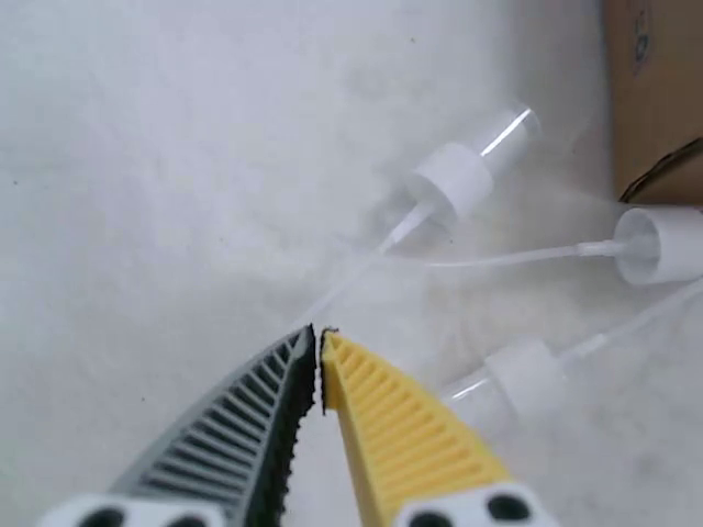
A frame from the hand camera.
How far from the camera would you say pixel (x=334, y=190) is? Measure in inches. 6.7
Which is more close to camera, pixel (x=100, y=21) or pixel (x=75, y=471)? pixel (x=75, y=471)
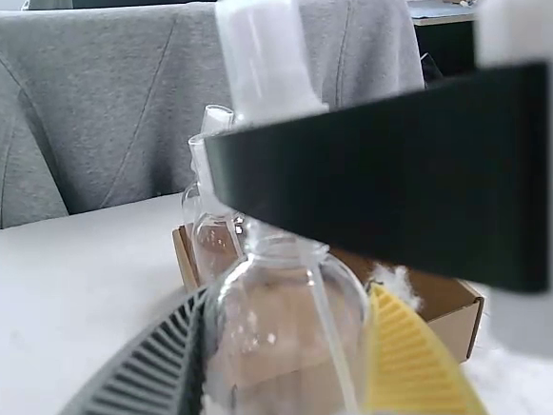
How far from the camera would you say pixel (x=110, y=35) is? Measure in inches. 16.4
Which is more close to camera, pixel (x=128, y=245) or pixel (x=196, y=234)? pixel (x=196, y=234)
